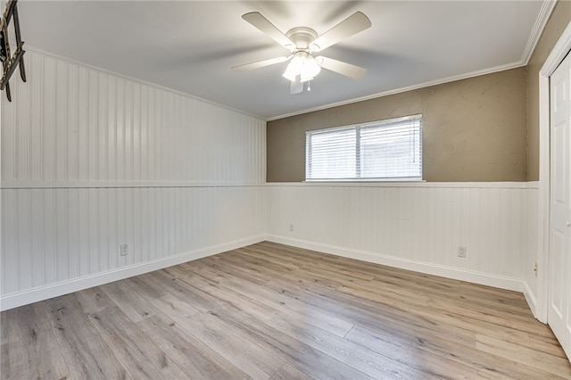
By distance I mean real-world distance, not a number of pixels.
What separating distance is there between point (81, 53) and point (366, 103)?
3317 mm

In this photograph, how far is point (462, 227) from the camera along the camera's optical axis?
2.86 m

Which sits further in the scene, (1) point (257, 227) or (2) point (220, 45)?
(1) point (257, 227)

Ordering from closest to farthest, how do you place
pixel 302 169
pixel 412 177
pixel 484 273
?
pixel 484 273
pixel 412 177
pixel 302 169

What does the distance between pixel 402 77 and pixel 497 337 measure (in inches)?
102

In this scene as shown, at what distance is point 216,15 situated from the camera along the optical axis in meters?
1.85

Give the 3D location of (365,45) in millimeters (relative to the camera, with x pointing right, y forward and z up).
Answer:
(706, 2219, 1282)

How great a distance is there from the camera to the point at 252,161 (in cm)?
461

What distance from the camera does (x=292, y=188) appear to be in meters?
4.45

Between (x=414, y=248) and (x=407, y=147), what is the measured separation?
131 cm

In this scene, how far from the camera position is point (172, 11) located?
1.81 meters

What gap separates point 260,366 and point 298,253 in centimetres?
242

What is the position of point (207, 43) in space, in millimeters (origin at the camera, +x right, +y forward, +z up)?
(-687, 2209, 1292)

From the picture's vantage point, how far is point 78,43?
2.21m

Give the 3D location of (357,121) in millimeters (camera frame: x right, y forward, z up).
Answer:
(1051, 3672, 999)

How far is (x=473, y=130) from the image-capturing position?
2.82m

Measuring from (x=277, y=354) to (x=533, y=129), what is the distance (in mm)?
2891

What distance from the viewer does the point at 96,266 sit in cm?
273

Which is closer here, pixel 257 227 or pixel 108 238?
pixel 108 238

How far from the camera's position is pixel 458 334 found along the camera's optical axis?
186 centimetres

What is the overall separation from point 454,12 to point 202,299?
3.13 m

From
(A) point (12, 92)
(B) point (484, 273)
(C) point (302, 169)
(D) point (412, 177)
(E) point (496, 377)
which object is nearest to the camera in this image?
(E) point (496, 377)
